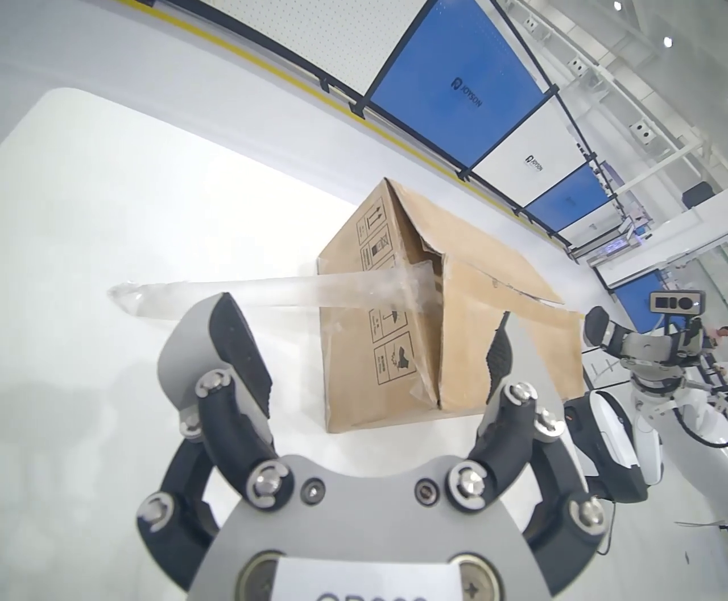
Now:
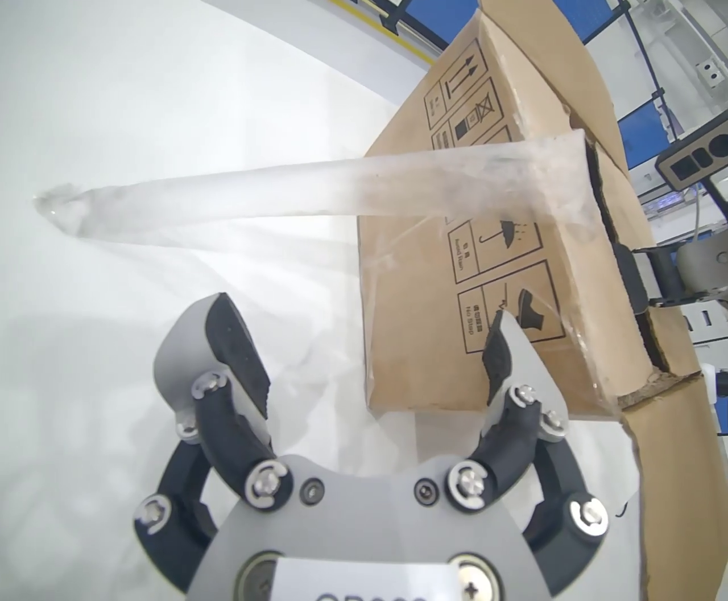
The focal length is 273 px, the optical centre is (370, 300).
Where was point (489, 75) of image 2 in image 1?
[387, 223]
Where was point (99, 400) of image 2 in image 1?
[146, 424]
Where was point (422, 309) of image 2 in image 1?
[357, 358]
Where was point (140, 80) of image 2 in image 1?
[171, 209]
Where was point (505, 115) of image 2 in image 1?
[393, 249]
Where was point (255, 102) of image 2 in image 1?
[248, 217]
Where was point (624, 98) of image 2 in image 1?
[563, 161]
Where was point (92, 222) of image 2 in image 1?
[146, 307]
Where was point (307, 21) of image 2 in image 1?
[286, 110]
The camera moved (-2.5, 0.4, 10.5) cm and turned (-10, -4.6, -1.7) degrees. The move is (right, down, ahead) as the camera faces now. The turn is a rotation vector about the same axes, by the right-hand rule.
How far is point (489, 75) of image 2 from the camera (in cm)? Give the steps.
Match in image 1: (387, 223)
Lens distortion: too large to triangulate
Estimated depth ≈ 14.4 cm
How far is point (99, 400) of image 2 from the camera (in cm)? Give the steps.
Match in image 1: (146, 424)
Lens distortion: too large to triangulate
Estimated depth ≈ 13.3 cm
